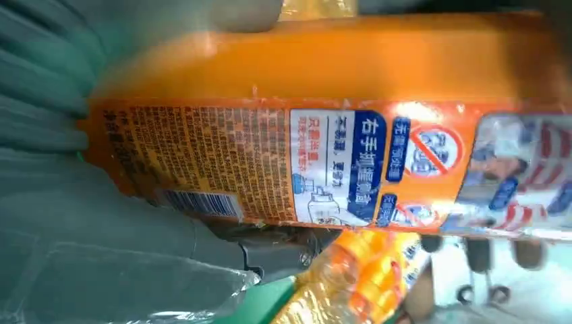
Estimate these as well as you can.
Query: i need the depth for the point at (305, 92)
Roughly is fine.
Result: In camera coordinates, the point at (305, 92) has a depth of 8 centimetres.
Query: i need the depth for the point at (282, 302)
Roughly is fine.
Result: In camera coordinates, the point at (282, 302) has a depth of 39 centimetres.
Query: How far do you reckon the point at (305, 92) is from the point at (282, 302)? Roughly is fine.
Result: The Euclidean distance from the point at (305, 92) to the point at (282, 302) measures 37 centimetres.
